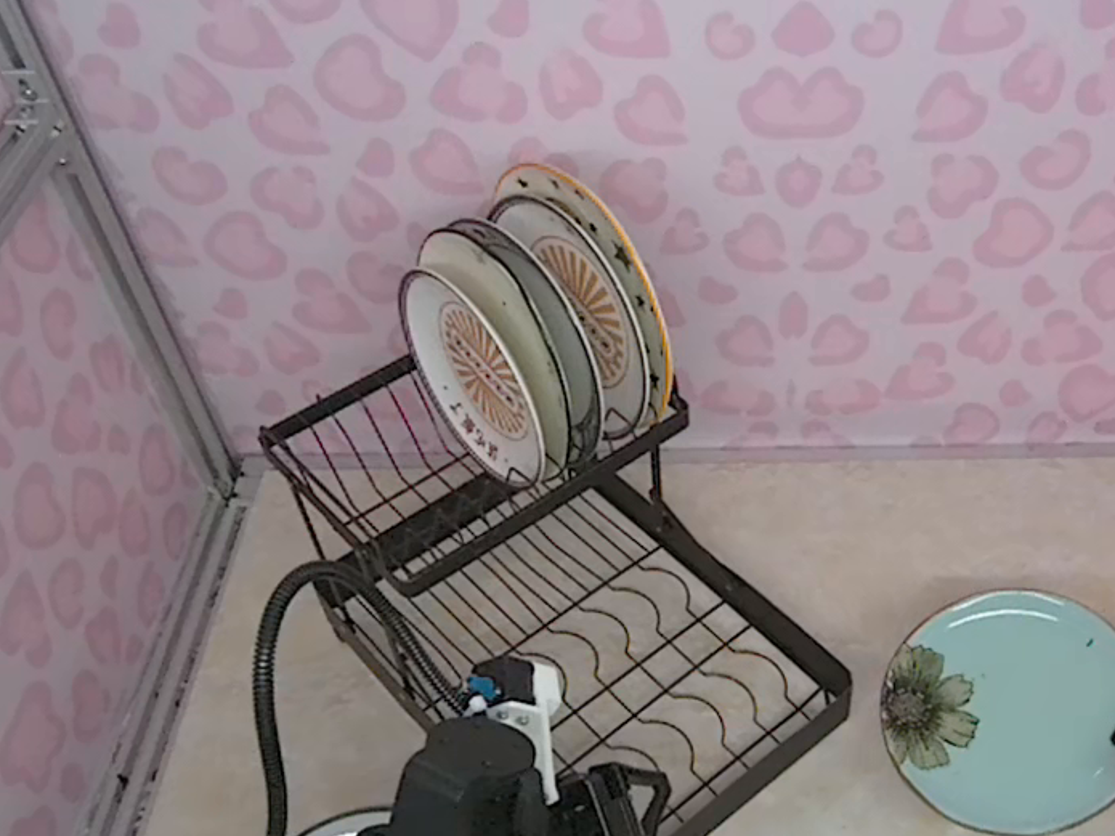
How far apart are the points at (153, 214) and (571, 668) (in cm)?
54.0
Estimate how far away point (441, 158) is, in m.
1.013
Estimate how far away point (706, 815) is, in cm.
91.9
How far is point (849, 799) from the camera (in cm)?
98.4
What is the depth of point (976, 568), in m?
1.145
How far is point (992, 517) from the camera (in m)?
1.181
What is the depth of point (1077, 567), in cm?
113.9
